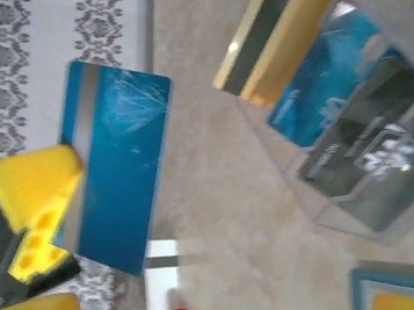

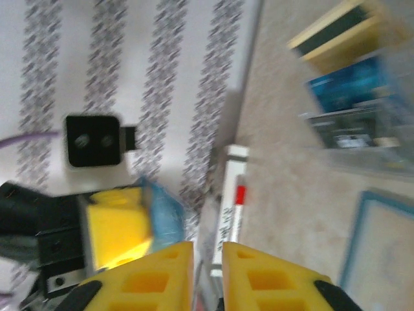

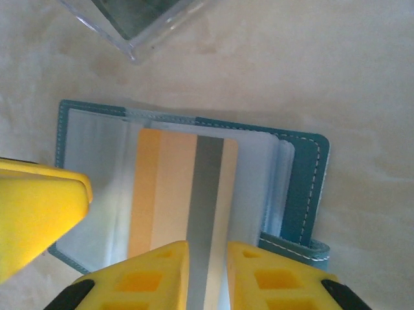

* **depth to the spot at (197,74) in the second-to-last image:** 63.9 cm
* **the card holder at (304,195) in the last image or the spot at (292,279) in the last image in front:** the spot at (292,279) in the last image
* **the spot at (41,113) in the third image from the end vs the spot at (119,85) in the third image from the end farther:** the spot at (41,113) in the third image from the end
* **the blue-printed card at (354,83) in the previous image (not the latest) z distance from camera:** 19.9 cm
